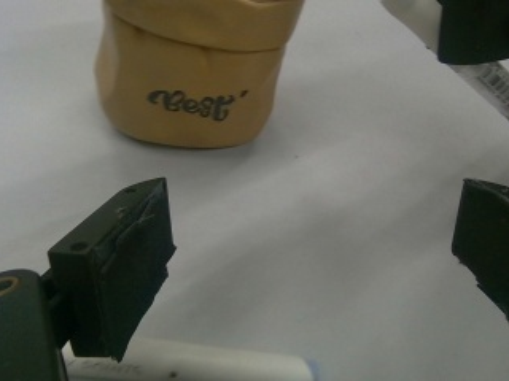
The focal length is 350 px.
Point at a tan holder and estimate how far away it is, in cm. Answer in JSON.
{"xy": [191, 54], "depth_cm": 12.4}
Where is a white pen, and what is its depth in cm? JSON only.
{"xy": [489, 78], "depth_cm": 12.2}
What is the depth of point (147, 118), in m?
0.147
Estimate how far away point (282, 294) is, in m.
0.141
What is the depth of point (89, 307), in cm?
6.3
